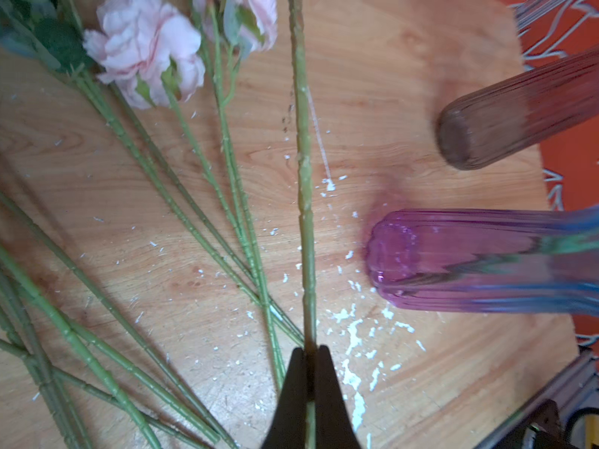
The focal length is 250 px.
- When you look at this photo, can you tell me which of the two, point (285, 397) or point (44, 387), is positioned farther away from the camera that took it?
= point (44, 387)
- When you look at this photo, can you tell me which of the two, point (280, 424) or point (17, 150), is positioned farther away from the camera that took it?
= point (17, 150)
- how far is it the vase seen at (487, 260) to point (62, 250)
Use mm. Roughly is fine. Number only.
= 308
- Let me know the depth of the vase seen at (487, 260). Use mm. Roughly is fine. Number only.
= 186
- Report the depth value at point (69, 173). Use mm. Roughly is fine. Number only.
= 188
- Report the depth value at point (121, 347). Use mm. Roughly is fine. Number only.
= 192
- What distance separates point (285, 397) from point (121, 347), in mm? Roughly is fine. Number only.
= 178
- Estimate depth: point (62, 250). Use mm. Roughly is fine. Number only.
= 182
